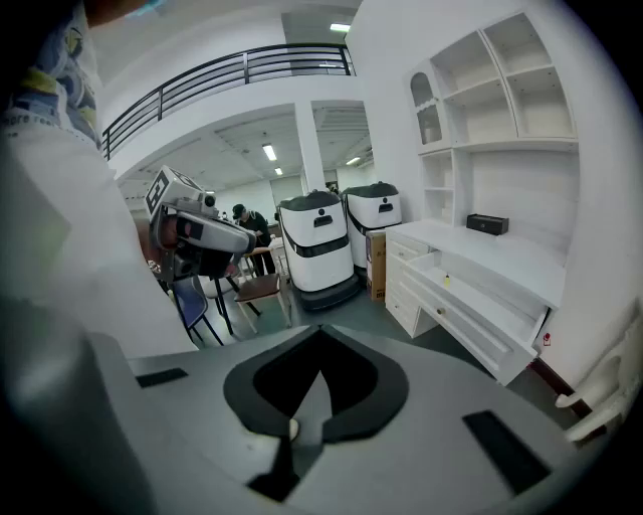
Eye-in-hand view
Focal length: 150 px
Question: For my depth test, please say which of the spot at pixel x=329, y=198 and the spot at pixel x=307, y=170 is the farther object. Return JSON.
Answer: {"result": "spot at pixel x=307, y=170"}

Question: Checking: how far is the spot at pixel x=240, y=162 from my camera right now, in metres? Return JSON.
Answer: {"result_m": 3.68}

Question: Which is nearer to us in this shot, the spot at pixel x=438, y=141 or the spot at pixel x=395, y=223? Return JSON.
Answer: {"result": "spot at pixel x=438, y=141"}

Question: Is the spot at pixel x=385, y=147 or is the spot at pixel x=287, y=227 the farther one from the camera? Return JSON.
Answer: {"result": "spot at pixel x=385, y=147"}

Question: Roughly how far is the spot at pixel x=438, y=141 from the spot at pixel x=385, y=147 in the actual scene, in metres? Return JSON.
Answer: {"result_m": 1.05}

